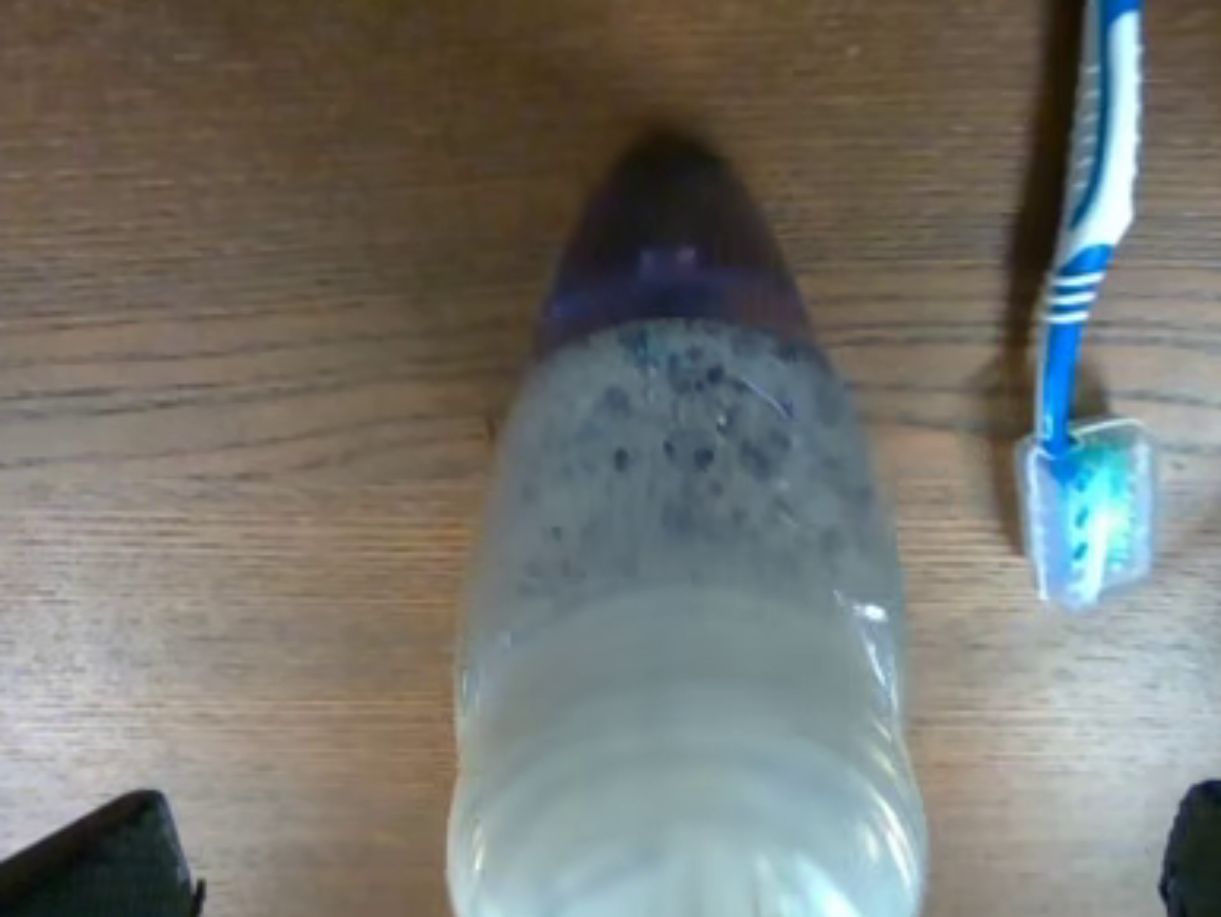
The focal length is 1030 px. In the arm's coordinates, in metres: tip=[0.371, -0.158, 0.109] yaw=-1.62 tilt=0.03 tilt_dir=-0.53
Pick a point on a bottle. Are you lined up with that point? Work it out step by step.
Bottle: at (673, 604)
Going straight down, the gripper lands at: (679, 403)
Error right in the image ≈ -0.001 m
Error up in the image ≈ 0.025 m, ignoring height (the point only appears below the landing spot because of the viewpoint)
Image right, in the arm's axes = (cos(yaw), sin(yaw)) = (cos(-1.62), sin(-1.62)) = (-0.049, -0.999)
Image up, in the arm's axes = (-sin(yaw), cos(yaw)) = (0.999, -0.049)
Move = error right × image right + error up × image up = -0.001 × (-0.049, -0.999) + 0.025 × (0.999, -0.049) = (0.025, 0.000) m
New position = tip + move = (0.371, -0.158) + (0.025, 0.000) = (0.396, -0.158) m
Length of the move = √(0.025² + 0.000²) = 0.025 m
Lined up (within 0.02 m)? 0.025 ≥ 0.02, so no
